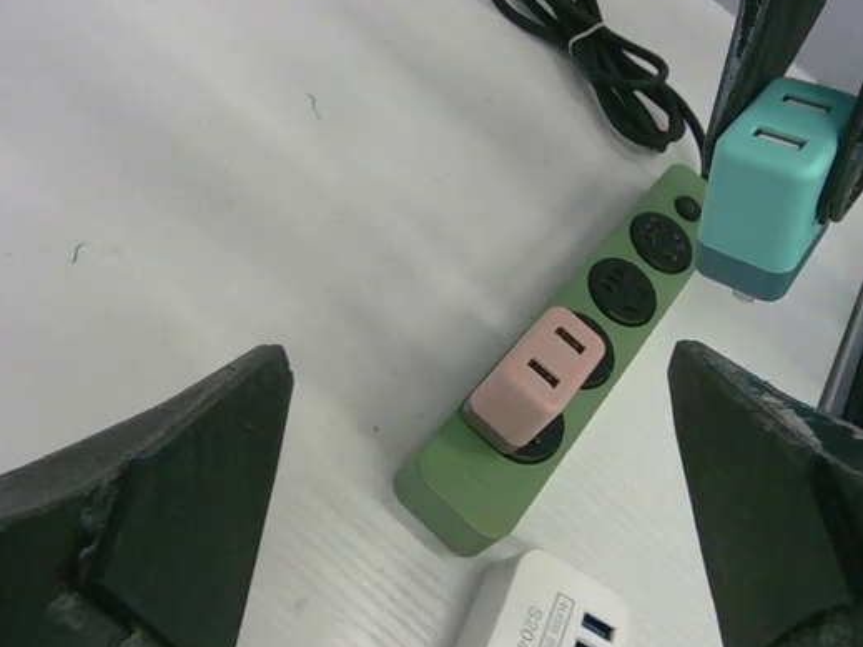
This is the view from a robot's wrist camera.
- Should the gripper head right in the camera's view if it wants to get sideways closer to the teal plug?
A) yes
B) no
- A)
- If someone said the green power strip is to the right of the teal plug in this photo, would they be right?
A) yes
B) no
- B)
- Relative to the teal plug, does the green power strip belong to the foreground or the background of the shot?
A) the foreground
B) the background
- B)
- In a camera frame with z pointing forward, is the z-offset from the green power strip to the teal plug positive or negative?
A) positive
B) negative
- B)
